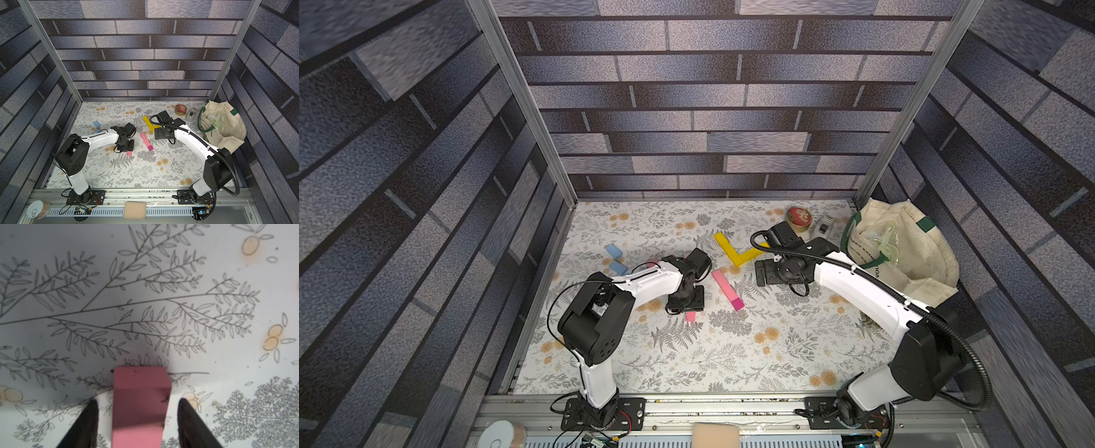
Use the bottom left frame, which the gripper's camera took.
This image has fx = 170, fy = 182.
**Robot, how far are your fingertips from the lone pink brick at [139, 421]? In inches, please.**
0.4 in.

